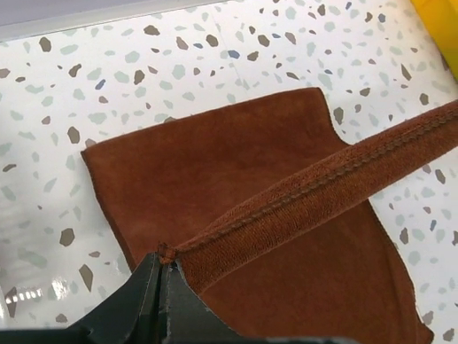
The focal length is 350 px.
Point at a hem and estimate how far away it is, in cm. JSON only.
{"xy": [316, 187], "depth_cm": 17.2}
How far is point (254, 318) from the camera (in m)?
0.358
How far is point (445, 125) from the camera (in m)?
0.191
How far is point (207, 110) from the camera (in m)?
0.413
